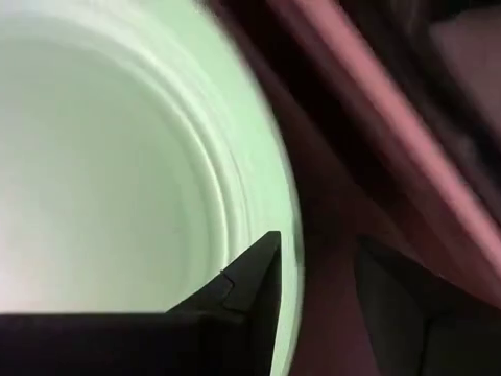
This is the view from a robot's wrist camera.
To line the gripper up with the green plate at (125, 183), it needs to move 8.5 centimetres left.
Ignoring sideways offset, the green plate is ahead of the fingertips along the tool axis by 4.7 centimetres.
